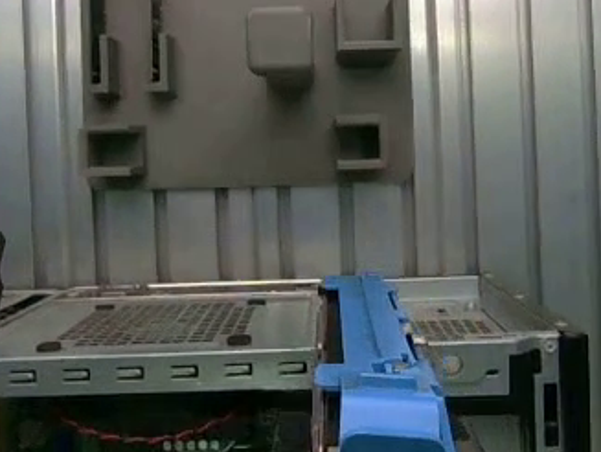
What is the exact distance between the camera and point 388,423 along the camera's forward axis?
121mm

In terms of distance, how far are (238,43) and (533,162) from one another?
0.204 m

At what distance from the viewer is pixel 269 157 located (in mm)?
459

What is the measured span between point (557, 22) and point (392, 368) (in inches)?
14.66

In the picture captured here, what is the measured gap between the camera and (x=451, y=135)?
46.1 cm

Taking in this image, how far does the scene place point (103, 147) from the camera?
1.432ft

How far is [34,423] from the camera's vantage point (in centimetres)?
46.2

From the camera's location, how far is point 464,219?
467 mm

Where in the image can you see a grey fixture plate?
(243, 13)

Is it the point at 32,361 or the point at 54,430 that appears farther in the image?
the point at 54,430

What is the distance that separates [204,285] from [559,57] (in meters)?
0.268

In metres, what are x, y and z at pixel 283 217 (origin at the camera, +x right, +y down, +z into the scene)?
(-0.010, -0.006, 0.469)

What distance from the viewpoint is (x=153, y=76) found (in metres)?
0.435

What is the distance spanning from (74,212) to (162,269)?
0.223 ft

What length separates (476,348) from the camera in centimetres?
29.8

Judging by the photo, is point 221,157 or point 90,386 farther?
point 221,157

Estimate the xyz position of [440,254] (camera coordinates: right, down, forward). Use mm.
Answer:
(90, 18, 469)
